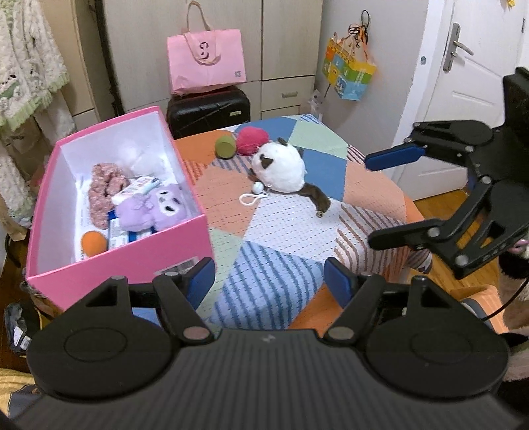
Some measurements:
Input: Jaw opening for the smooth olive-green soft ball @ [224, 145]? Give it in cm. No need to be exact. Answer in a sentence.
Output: The breadth of the smooth olive-green soft ball @ [224, 145] is about 4 cm.
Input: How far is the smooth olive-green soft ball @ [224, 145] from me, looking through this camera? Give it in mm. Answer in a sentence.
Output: Along the camera's viewing axis, the smooth olive-green soft ball @ [224, 145] is 430 mm out.
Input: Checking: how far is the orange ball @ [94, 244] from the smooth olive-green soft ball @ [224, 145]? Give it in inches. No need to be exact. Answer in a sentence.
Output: As the crow flies, the orange ball @ [94, 244] to the smooth olive-green soft ball @ [224, 145] is 11 in.
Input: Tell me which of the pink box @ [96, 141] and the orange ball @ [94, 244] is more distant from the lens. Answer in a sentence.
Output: Between the pink box @ [96, 141] and the orange ball @ [94, 244], the more distant from the lens is the pink box.
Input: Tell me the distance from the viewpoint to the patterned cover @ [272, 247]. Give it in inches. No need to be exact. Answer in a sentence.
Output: The z-distance from the camera to the patterned cover @ [272, 247] is 13 in.
